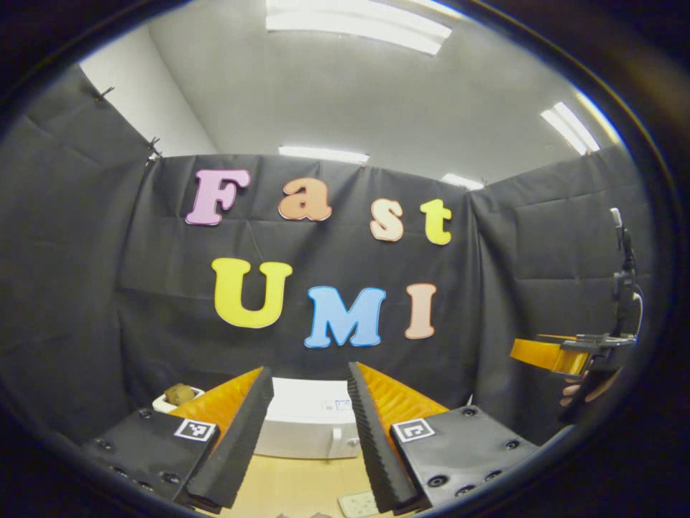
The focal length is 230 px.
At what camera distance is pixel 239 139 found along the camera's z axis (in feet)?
8.35

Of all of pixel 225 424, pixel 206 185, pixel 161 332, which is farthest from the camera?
pixel 206 185

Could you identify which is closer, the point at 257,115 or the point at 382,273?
the point at 382,273

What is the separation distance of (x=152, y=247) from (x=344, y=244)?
93.1 centimetres

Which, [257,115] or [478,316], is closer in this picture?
[478,316]

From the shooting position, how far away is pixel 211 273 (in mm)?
860

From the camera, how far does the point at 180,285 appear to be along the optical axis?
799mm

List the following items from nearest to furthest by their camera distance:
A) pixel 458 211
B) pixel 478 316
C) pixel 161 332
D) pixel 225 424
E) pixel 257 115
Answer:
pixel 225 424 → pixel 161 332 → pixel 478 316 → pixel 458 211 → pixel 257 115

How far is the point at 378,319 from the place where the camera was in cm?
105.3

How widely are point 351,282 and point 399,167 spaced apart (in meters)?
2.74

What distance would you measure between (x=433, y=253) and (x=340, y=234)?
53.3 cm

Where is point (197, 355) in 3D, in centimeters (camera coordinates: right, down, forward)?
(-63.5, 48.7, 77.3)

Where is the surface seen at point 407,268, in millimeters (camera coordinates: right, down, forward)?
(325, 55, 1149)

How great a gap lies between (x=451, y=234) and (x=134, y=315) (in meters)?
1.74

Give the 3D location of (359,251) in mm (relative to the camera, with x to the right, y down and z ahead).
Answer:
(68, -41, 1100)

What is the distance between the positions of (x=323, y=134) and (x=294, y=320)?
2630 mm

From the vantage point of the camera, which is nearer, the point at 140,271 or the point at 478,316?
the point at 140,271

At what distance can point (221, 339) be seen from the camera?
827 millimetres

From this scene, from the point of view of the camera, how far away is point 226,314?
84.7cm

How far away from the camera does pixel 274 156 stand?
1113 mm

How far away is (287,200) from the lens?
1046 millimetres

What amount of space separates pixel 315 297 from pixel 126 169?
125.7 centimetres

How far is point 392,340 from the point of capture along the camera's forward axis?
3.408 ft
